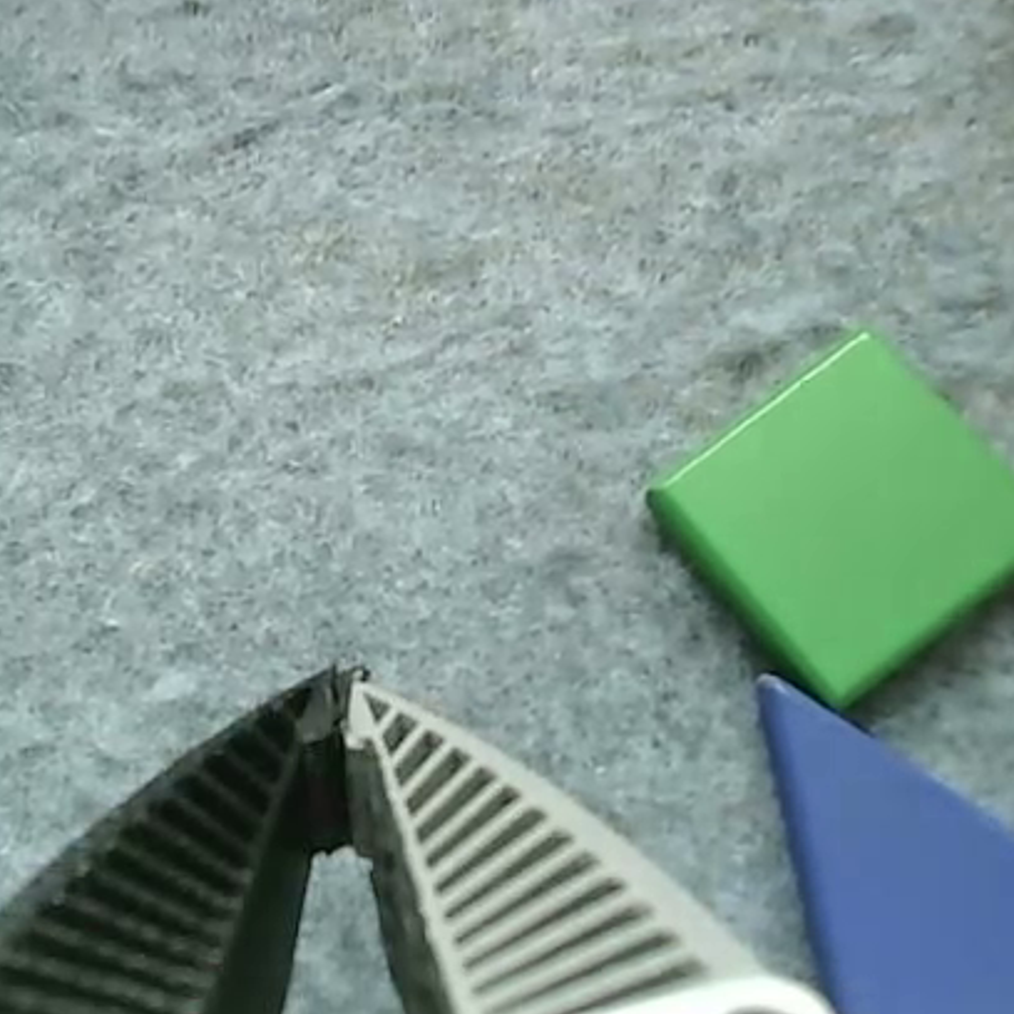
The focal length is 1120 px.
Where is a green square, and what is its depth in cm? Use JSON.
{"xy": [851, 515], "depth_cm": 13.5}
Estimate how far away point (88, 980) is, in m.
0.084
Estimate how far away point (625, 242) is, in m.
0.159
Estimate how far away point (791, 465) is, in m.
0.137
